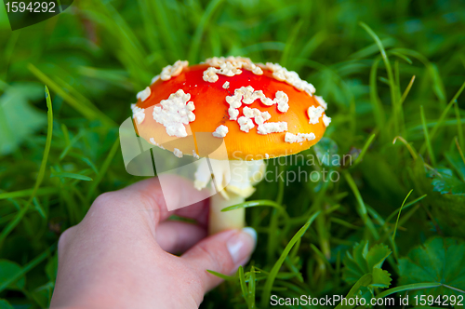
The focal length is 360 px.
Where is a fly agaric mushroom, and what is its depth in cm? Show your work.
Position in the image: (231, 120)
Endpoints: (134, 114), (325, 127)
Apparent span = √((325 − 134)² + (127 − 114)²) = 191 px
Actual span ≈ 8.5 cm
Distance = focal length × actual span ÷ apparent span = 360 × 8.5 ÷ 191 = 16.0 cm
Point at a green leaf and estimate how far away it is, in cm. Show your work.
Position in the image: (366, 264)
Endpoints: (343, 259), (390, 275)
Apparent span = √((390 − 343)² + (275 − 259)²) = 50 px
Actual span ≈ 2.4 cm
Distance = focal length × actual span ÷ apparent span = 360 × 2.4 ÷ 50 = 17.3 cm
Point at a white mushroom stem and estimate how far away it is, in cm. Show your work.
Position in the image: (228, 189)
Endpoints: (217, 232), (235, 160)
Apparent span = √((235 − 217)² + (232 − 160)²) = 74 px
Actual span ≈ 4.0 cm
Distance = focal length × actual span ÷ apparent span = 360 × 4.0 ÷ 74 = 19.5 cm
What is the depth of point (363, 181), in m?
0.239
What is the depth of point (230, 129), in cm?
15.4
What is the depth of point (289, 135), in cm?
15.6
